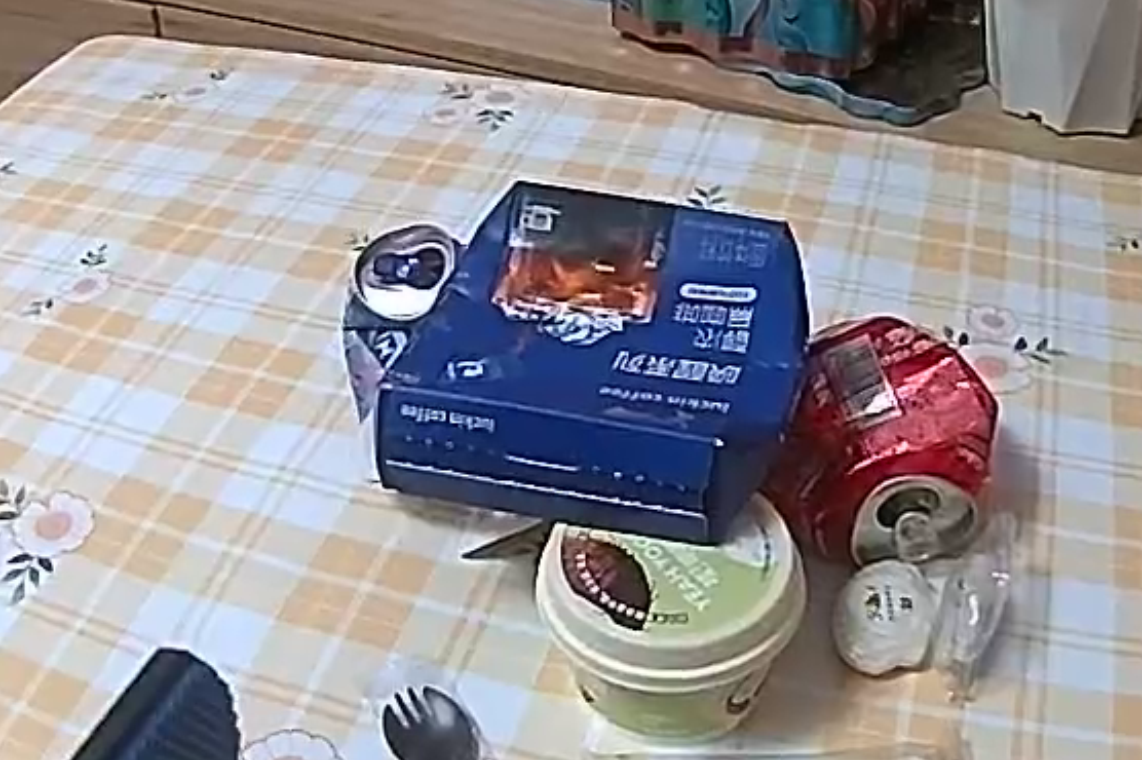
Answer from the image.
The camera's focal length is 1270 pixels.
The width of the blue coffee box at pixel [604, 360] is 15 cm.
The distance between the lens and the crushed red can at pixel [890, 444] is 49 cm.
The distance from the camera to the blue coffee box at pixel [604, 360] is 47 cm.
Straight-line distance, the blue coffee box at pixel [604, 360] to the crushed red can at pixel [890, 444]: 12 cm.
